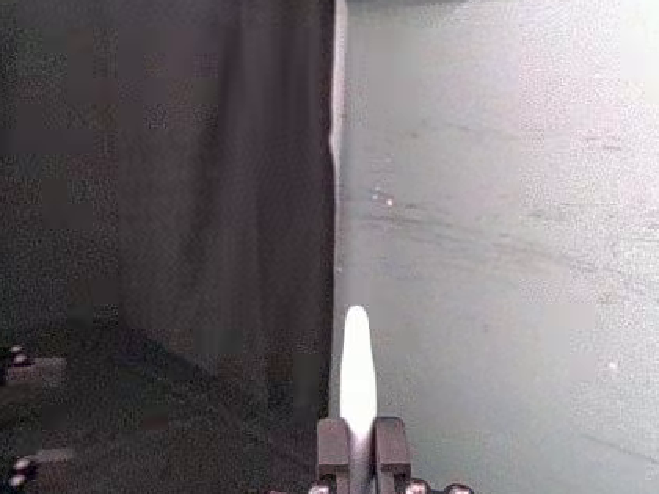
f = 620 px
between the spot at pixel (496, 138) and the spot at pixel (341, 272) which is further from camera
The spot at pixel (341, 272).
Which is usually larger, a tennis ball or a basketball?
A basketball is usually larger than a tennis ball.
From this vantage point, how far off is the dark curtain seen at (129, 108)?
795 mm.
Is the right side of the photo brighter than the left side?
Yes, it is brighter.
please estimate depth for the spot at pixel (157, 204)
About 845 mm.
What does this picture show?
A gripper holds a slim white object at the edge of a pale grey surface, with dark fabric hanging on the left.
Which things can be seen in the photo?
Gripper jaws, a slim white object, a pale grey surface with marks on it, dark fabric and some hardware at the left edge.
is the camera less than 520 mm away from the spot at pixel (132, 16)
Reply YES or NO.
NO.
